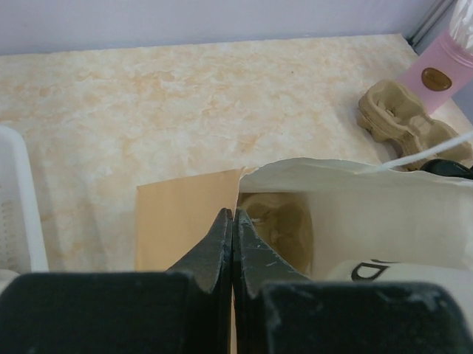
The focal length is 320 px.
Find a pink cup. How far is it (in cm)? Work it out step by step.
Pixel: (446, 66)
Edge pixels: (430, 44), (466, 82)
Size in pixels = sqrt((466 - 430)^2 + (82 - 44)^2) = 52 px
Actual size ≈ 10.0 cm
Distance = focal length * actual size / size in pixels = 320 * 10.0 / 52 = 61.5 cm
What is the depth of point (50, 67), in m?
0.537
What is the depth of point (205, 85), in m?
0.594
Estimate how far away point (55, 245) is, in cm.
40.5
